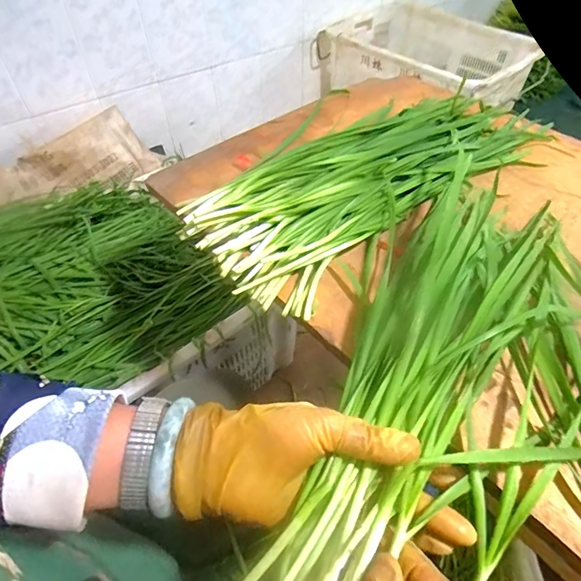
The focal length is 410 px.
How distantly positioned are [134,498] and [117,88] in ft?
4.338

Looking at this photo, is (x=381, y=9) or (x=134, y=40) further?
(x=381, y=9)

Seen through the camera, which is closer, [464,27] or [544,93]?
[464,27]

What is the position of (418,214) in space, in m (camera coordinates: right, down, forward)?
(0.136, -0.081, 0.436)

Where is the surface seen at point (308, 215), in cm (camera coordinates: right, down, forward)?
(1.8, -7.3, 39.8)

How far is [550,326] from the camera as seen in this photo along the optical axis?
337mm

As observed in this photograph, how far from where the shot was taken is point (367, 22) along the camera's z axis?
1649 millimetres

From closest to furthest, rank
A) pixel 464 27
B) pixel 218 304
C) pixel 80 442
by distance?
pixel 80 442
pixel 218 304
pixel 464 27

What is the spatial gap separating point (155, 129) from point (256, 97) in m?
0.436

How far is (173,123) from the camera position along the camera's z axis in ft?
4.712

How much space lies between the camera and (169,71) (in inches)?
51.60

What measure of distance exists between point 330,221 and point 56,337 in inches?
18.61

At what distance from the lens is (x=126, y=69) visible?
4.035 ft

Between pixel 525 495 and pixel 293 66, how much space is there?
67.06 inches

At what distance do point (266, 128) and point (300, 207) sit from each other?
0.681 ft

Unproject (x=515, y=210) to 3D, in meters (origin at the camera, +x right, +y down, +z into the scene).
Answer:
(0.244, -0.087, 0.444)

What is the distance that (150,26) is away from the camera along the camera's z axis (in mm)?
1207

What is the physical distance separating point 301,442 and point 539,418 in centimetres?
17.7

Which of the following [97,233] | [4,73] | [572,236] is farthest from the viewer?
[4,73]

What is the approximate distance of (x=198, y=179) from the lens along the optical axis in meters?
0.489

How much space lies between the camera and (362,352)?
0.301 metres

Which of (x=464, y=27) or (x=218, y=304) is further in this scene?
(x=464, y=27)

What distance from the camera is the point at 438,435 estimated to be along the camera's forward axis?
0.263m
